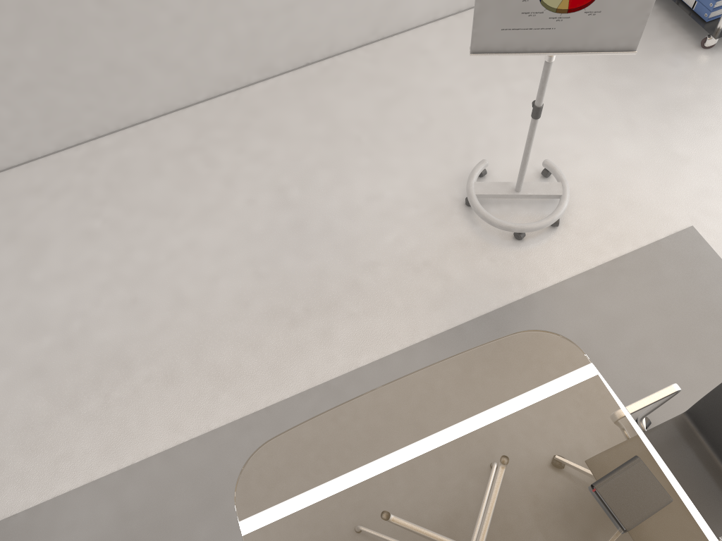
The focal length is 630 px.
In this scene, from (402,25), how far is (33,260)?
2728mm

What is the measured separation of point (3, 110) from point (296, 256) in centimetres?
187

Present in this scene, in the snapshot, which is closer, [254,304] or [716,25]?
[254,304]

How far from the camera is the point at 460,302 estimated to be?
317 cm

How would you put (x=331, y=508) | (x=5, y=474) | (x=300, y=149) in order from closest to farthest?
1. (x=331, y=508)
2. (x=5, y=474)
3. (x=300, y=149)

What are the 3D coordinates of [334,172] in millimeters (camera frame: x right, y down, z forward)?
(-154, -570, 3650)

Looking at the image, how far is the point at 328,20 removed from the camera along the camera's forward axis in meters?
3.91

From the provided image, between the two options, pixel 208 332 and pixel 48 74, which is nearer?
pixel 208 332

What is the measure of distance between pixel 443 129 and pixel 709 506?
2.41 m

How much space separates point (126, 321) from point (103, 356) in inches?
8.2

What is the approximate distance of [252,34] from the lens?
3.78 metres

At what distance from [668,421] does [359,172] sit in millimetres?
2067

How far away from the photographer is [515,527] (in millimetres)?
1955

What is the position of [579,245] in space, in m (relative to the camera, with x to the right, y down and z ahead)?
(1.15, -0.13, 3.29)

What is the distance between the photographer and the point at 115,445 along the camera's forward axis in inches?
115

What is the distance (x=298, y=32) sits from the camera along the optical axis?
3.90 meters

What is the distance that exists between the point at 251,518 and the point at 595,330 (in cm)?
188

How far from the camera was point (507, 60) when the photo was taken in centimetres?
402

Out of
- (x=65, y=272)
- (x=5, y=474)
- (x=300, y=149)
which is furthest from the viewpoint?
(x=300, y=149)

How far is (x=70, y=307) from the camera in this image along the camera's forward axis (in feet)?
10.9

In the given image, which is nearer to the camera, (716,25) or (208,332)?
(208,332)

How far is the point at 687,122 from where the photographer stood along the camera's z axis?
3.65m

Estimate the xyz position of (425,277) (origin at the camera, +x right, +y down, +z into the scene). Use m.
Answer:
(0.34, 0.04, 3.26)
